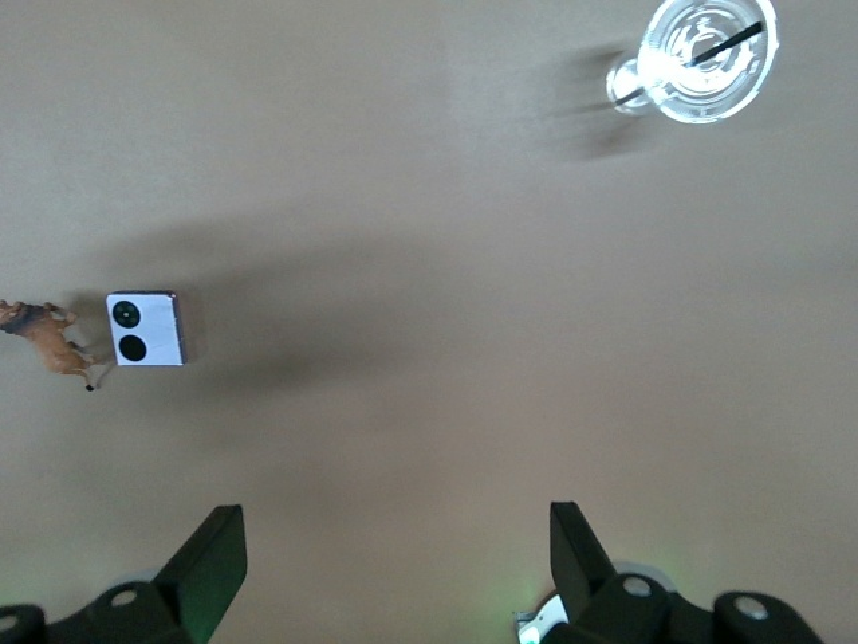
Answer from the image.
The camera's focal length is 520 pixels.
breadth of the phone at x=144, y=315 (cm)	7.9
